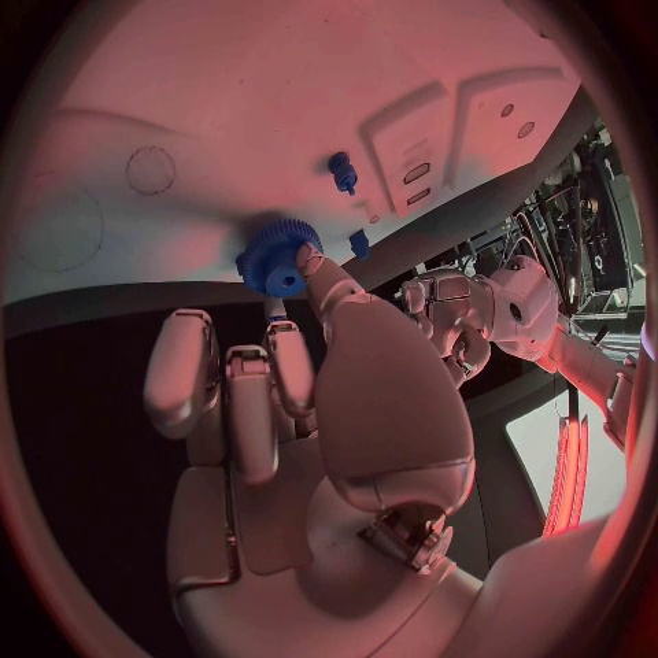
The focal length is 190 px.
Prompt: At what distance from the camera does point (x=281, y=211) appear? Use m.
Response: ~0.116m

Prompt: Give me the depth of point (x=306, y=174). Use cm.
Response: ~9.5cm

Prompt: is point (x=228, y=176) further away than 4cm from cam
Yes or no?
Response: yes

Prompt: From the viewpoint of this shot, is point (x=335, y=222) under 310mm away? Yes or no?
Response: yes

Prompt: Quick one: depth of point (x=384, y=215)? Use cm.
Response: ~17.4cm

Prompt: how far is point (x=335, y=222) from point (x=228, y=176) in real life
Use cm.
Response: ~10.4cm

